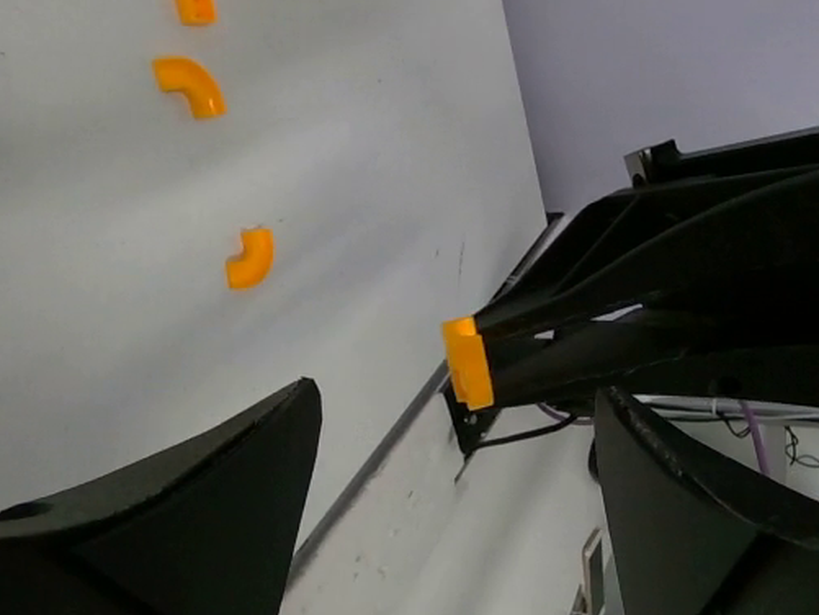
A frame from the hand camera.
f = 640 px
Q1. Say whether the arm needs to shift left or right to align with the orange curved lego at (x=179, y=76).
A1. left

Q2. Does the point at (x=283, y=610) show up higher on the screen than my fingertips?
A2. no

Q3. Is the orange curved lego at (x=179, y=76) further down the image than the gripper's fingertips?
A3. no

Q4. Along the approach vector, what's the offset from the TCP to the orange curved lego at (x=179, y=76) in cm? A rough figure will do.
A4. about 23 cm

